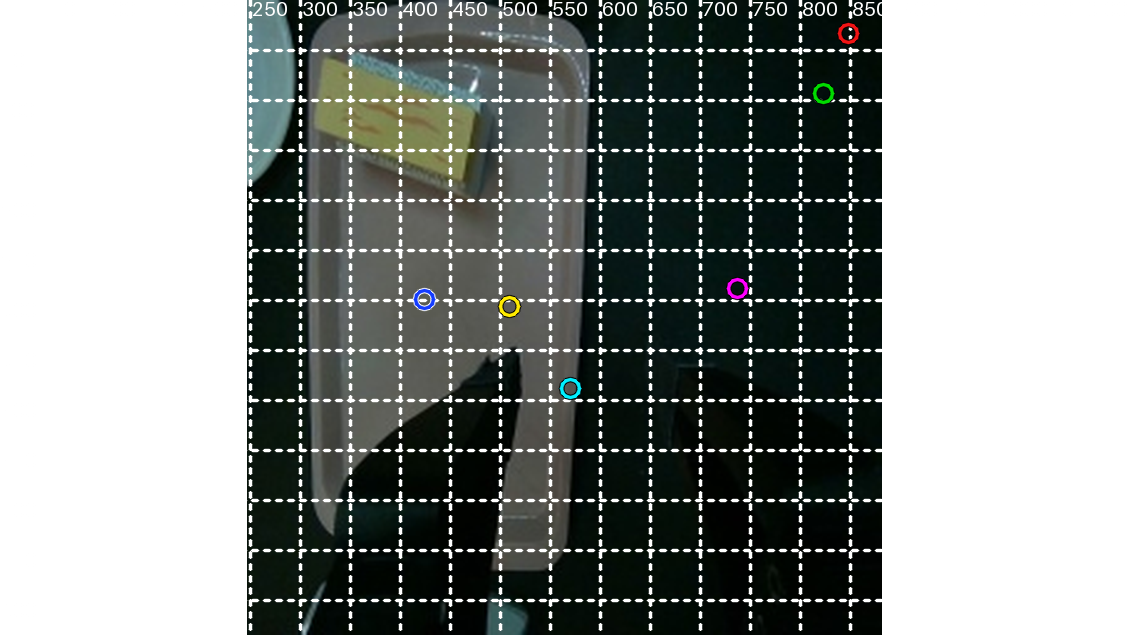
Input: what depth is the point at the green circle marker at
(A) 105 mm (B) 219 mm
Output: B
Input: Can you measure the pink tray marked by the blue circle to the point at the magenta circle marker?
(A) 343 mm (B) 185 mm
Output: B
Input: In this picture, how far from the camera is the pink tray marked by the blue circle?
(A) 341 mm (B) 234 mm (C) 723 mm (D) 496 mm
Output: B
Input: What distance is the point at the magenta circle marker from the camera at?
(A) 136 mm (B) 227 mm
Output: B
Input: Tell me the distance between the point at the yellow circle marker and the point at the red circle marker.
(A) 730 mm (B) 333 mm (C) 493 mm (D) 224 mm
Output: D
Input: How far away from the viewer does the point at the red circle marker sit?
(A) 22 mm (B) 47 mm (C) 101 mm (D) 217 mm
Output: D
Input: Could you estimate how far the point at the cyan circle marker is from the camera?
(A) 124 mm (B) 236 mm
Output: B
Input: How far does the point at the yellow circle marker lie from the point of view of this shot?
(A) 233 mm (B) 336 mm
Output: A
